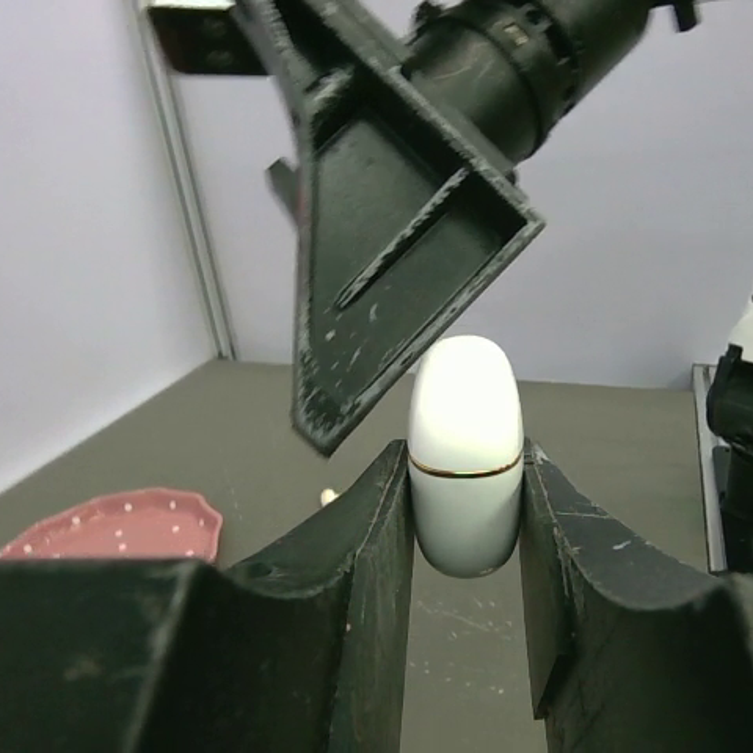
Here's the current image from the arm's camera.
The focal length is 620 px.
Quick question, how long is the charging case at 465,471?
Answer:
5 cm
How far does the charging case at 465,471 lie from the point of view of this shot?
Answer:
11 cm
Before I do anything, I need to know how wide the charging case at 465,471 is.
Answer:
2 cm
